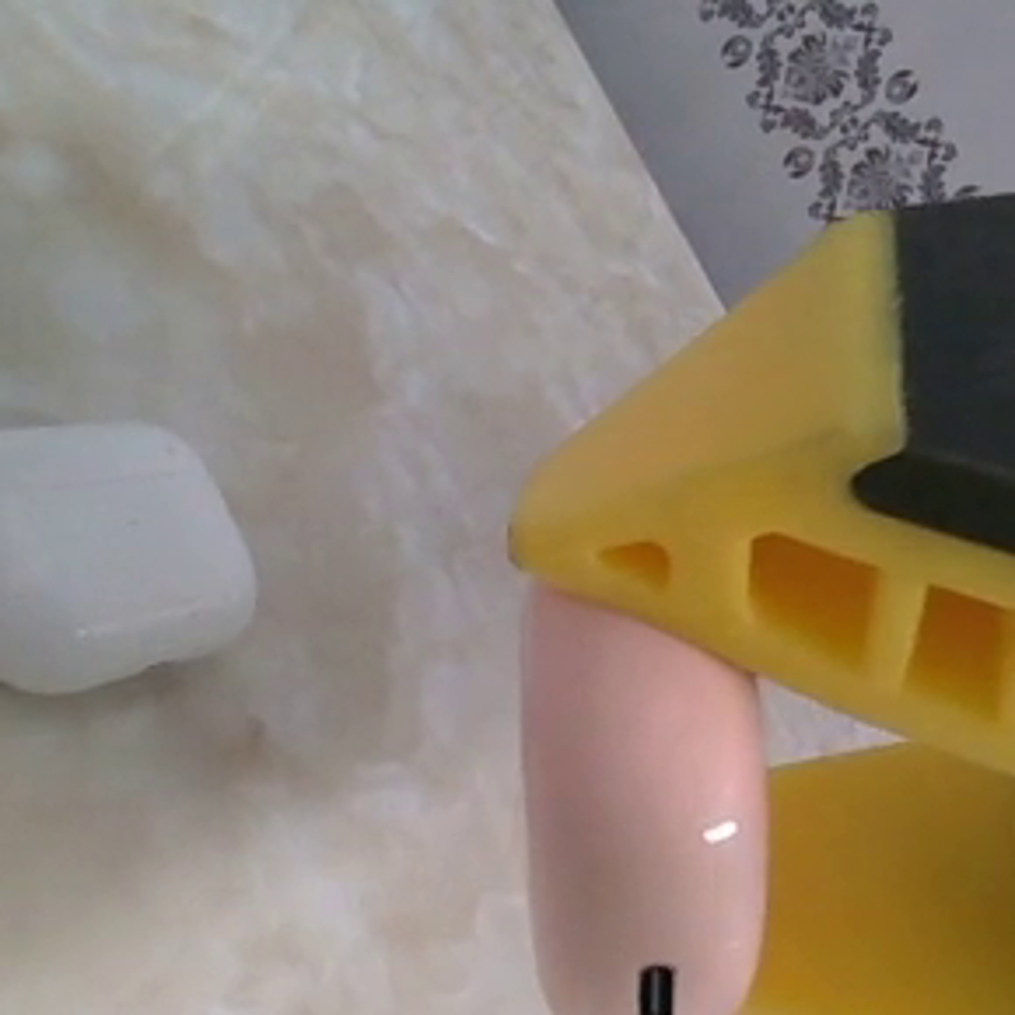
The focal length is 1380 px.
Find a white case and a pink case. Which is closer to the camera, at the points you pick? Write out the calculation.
White case: pixel (82, 558), depth ≈ 22.1 cm
Pink case: pixel (635, 845), depth ≈ 10.9 cm
Depths: 10.9 < 22.1
Closer: pink case
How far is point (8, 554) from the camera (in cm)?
21.2
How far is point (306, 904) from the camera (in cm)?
25.3
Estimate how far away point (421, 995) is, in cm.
26.7
